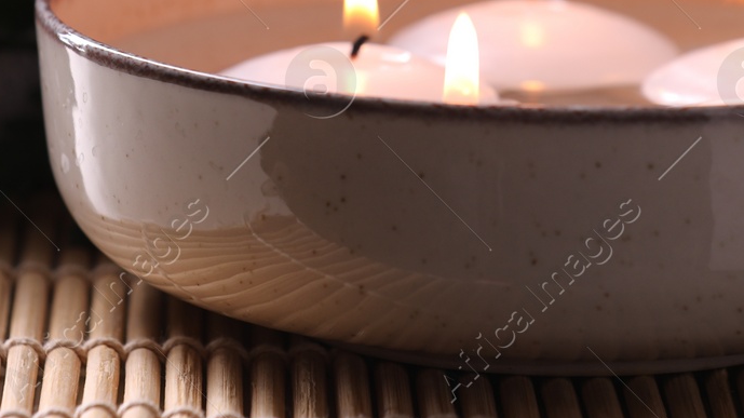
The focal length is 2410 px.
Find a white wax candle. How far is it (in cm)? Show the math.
Pixel: (549, 44)
Endpoints: (400, 34), (673, 54)
Span in the image = √((673 − 400)² + (54 − 34)²) = 274 px
Actual span ≈ 4.4 cm
Depth = focal length × actual span / span in the image = 2410 × 4.4 / 274 = 38.7 cm
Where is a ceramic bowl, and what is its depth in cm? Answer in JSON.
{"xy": [546, 174], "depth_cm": 32.5}
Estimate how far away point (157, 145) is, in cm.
34.1
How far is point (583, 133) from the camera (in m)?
0.323
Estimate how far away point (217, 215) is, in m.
0.338
